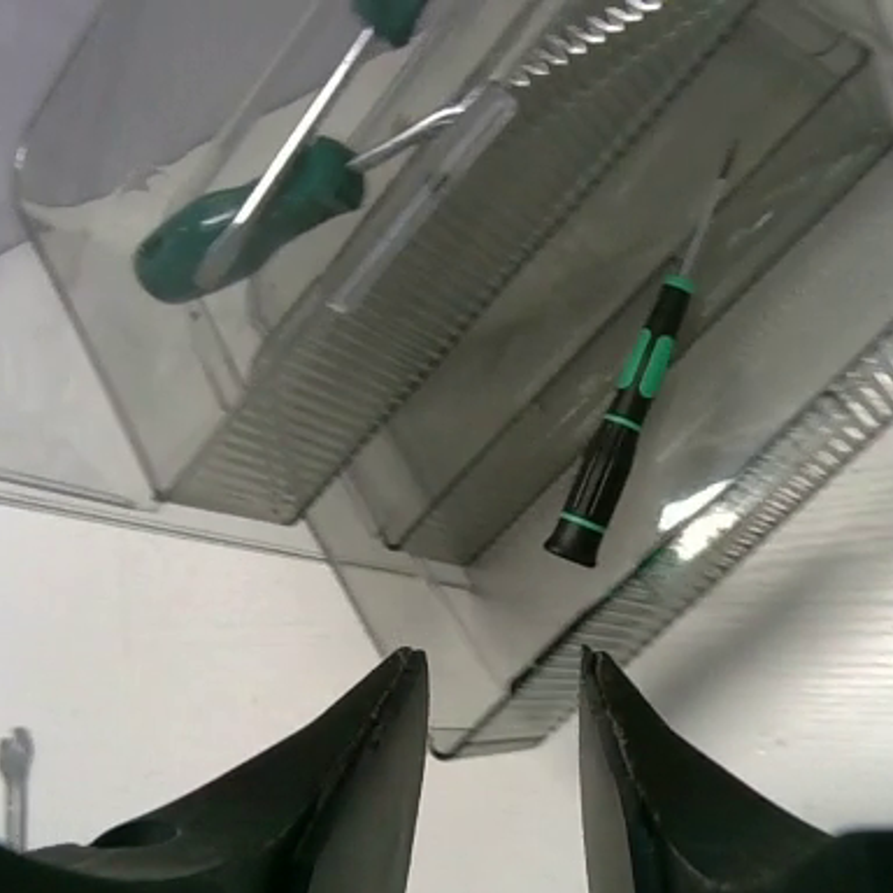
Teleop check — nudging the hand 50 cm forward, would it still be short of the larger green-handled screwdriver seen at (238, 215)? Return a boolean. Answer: false
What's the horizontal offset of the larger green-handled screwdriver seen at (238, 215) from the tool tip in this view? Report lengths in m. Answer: left by 0.096 m
